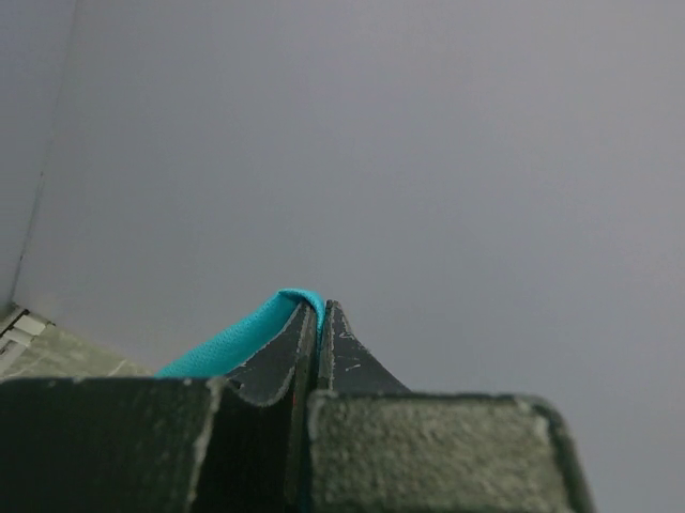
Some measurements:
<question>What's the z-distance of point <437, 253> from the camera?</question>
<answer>45.5 centimeters.</answer>
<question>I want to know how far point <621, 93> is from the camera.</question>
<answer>33.8 centimeters.</answer>
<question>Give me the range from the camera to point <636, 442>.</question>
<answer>61.0 centimeters.</answer>
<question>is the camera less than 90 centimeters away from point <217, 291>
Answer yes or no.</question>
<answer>Yes.</answer>
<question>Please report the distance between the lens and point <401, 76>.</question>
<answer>35.3 centimeters.</answer>
